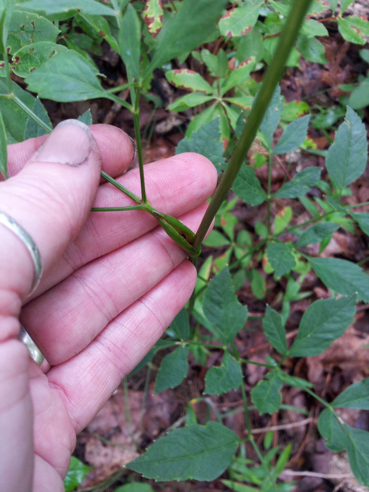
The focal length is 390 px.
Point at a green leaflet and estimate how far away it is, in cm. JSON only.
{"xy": [189, 454], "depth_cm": 17.9}
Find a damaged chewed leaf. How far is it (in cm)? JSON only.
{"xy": [34, 56], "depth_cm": 14.5}
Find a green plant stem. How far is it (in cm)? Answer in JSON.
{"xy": [139, 143], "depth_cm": 11.8}
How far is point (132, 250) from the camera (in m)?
0.187
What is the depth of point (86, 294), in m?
0.180
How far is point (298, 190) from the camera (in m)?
0.195
